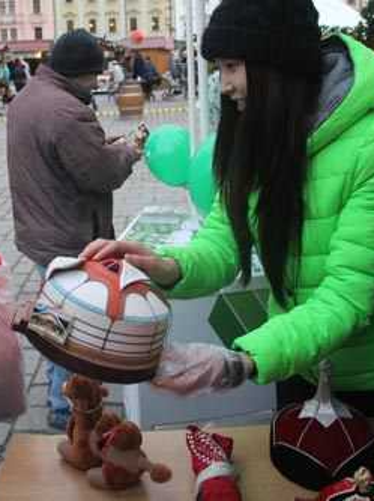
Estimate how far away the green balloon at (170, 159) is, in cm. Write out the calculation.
Edges: (168, 123), (168, 185)
Real size ~ 31.7 cm
Size in the image = 185 - 123 = 62 px
Focal length ~ 680 px
Distance from the camera = focal length * real size / size in the image = 680 * 31.7 / 62 = 347.7 cm
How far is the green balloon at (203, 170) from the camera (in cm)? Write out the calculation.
Edges: (202, 140), (204, 216)
Real size ~ 33.6 cm
Size in the image = sqrt((204 - 202)**2 + (216 - 140)**2) = 76 px
Distance from the camera = focal length * real size / size in the image = 680 * 33.6 / 76 = 300.6 cm
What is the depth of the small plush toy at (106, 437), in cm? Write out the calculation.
Edges: (117, 413), (95, 457)
Real size ~ 13.0 cm
Size in the image = sqrt((117 - 95)**2 + (457 - 413)**2) = 49 px
Distance from the camera = focal length * real size / size in the image = 680 * 13.0 / 49 = 180.4 cm
